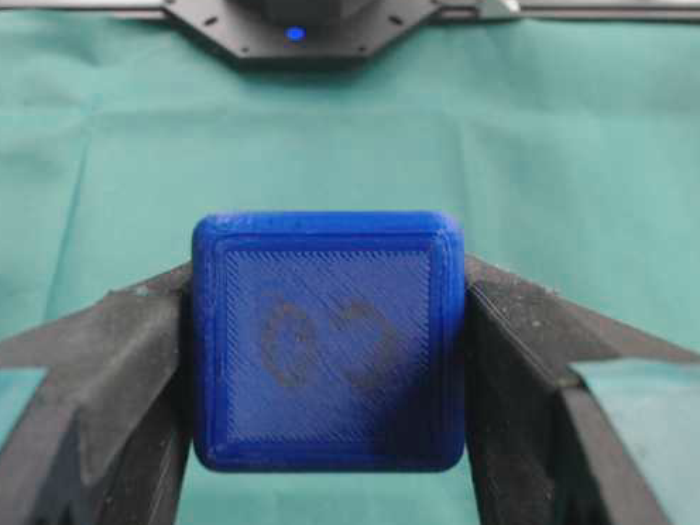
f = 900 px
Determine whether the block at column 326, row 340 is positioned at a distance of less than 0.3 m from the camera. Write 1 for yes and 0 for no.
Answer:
1
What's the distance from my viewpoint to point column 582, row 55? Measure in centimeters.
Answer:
60.6 cm
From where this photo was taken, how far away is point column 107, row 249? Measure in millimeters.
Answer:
497 mm
